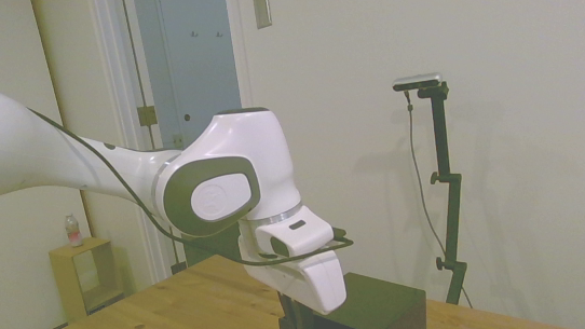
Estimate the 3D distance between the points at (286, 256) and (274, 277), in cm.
9.5
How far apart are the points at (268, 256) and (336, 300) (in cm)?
10.5
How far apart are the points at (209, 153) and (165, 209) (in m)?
0.08
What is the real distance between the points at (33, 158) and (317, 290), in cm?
32.8
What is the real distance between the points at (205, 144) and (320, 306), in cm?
23.4
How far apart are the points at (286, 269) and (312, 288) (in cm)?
5.5
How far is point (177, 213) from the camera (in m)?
0.45
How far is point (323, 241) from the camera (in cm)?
50.2
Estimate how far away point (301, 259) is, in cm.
49.7
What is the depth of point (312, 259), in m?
0.50
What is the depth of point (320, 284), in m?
0.49
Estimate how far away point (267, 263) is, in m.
0.59
